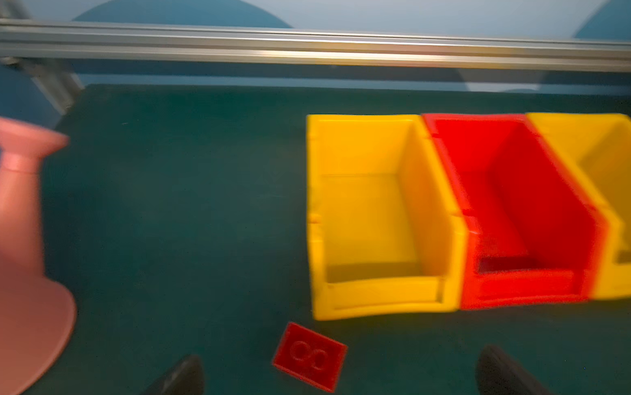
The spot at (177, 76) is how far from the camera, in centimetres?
around 43.5 centimetres
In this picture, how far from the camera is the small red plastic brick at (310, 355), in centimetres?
around 21.9 centimetres
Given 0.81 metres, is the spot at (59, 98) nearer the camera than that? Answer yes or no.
yes
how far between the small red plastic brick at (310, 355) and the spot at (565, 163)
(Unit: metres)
around 0.276 metres
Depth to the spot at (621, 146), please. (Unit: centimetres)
around 26.9 centimetres
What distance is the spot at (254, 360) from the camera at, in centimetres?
around 22.5 centimetres
